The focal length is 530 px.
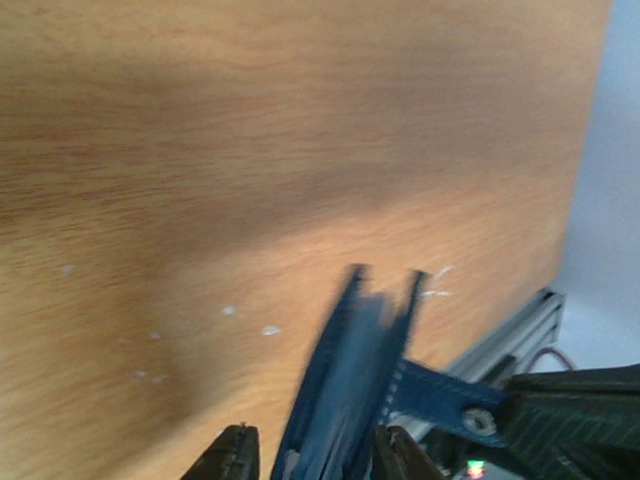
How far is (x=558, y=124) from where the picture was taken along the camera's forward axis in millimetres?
525

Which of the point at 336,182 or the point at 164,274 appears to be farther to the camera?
the point at 336,182

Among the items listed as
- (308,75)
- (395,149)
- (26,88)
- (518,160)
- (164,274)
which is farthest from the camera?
(518,160)

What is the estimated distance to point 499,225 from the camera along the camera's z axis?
0.44m

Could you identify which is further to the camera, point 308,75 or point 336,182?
point 336,182

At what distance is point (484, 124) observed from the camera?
1.212 ft

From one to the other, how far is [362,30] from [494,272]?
0.29 meters

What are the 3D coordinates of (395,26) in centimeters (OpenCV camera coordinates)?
(3.6, -10.1, 25.5)

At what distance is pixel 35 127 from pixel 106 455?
106mm

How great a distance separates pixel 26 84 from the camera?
0.13 metres

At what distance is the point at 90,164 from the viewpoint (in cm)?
14.6

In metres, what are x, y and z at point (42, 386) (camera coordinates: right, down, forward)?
(-0.079, 0.042, 0.146)

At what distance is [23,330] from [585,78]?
602mm

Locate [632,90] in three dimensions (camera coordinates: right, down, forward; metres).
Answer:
(0.361, -0.172, 0.618)

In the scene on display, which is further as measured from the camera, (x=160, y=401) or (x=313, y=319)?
(x=313, y=319)

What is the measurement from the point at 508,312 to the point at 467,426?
0.41 meters

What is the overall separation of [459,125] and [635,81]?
1.337 ft

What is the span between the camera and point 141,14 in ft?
0.49

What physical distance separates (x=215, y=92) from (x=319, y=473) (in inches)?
4.92

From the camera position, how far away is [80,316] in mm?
151

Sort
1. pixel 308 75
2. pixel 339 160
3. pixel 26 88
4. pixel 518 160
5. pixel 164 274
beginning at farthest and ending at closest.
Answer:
pixel 518 160 > pixel 339 160 > pixel 308 75 > pixel 164 274 > pixel 26 88

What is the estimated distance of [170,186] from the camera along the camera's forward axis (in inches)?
6.63

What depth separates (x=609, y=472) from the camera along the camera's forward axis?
148 millimetres
